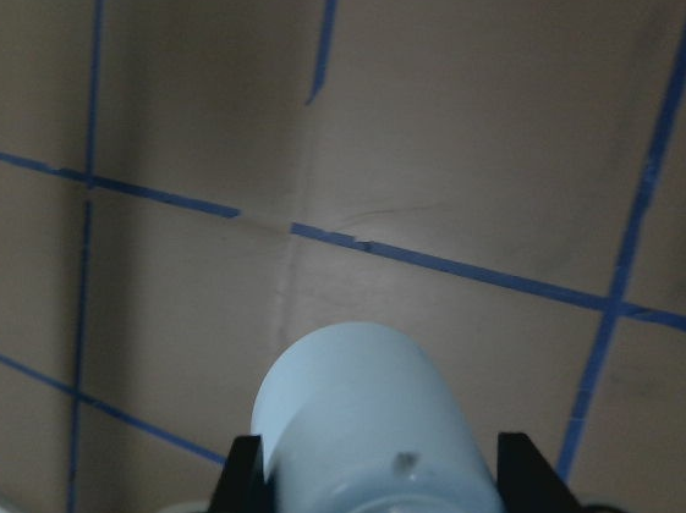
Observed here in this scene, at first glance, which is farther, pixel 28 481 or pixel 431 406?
pixel 28 481

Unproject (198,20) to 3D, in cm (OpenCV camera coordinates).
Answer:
(-11.8, -19.4, 46.6)

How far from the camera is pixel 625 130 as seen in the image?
0.361 metres

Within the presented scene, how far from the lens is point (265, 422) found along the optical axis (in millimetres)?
164

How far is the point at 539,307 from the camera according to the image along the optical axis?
15.60 inches

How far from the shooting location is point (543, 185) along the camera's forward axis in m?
0.384

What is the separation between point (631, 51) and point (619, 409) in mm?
234

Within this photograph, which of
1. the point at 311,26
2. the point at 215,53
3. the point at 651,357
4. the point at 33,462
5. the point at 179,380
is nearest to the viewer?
the point at 651,357

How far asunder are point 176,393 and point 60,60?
331mm

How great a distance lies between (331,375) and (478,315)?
0.272 meters

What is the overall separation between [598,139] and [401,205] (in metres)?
0.138

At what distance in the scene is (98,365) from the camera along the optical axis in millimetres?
567

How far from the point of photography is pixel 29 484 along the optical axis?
2.088ft

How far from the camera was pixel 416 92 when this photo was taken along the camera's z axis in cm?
40.7

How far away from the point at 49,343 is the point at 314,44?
412 millimetres

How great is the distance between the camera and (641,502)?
390 millimetres

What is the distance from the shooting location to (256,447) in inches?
5.77

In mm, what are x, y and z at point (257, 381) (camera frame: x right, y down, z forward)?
(-75, 109, 496)

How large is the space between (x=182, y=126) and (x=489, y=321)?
300mm

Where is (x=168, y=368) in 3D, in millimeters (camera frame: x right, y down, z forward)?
(-164, 105, 533)

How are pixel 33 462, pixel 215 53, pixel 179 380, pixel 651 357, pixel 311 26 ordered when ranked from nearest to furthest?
pixel 651 357, pixel 311 26, pixel 215 53, pixel 179 380, pixel 33 462

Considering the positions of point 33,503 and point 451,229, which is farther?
point 33,503

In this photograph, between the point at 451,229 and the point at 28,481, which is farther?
the point at 28,481
